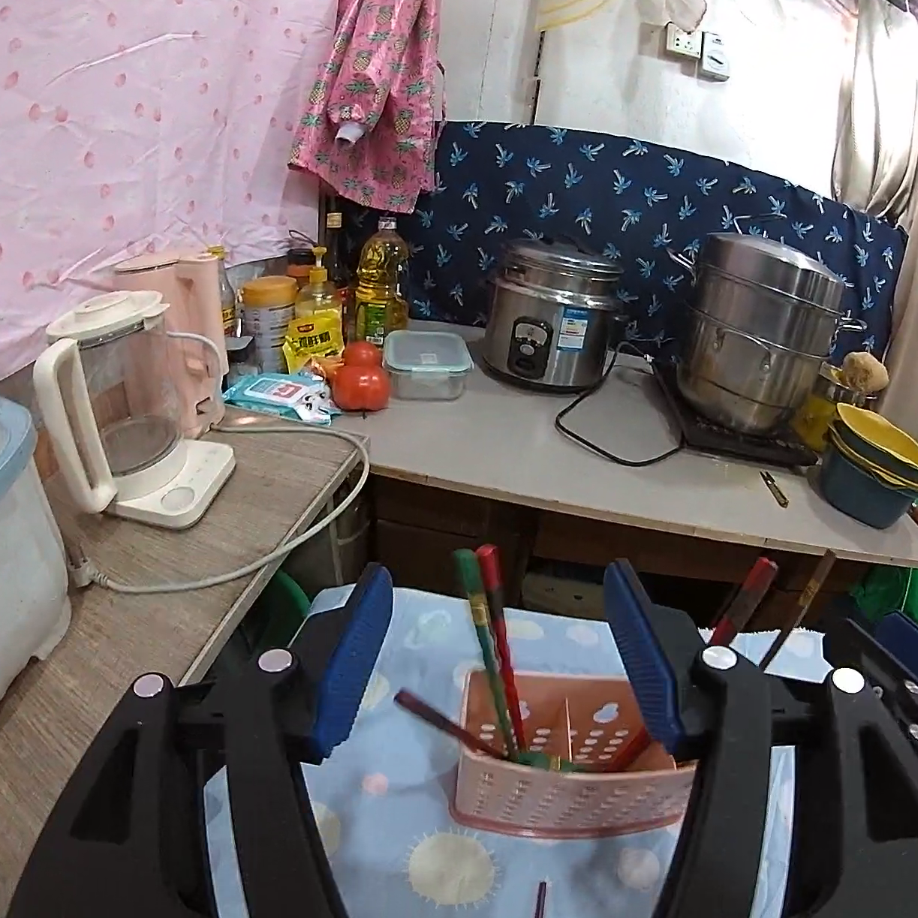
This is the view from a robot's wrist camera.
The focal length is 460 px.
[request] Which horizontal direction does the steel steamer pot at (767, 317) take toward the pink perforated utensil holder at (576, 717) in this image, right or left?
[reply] left
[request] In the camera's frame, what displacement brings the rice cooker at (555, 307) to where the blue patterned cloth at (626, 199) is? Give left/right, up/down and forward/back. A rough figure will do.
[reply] right 19 cm; up 31 cm; forward 12 cm
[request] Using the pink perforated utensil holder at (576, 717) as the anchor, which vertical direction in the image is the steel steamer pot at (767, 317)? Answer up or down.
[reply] up
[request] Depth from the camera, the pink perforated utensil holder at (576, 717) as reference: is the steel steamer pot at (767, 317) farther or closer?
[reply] farther
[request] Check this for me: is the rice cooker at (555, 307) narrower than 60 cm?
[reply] yes
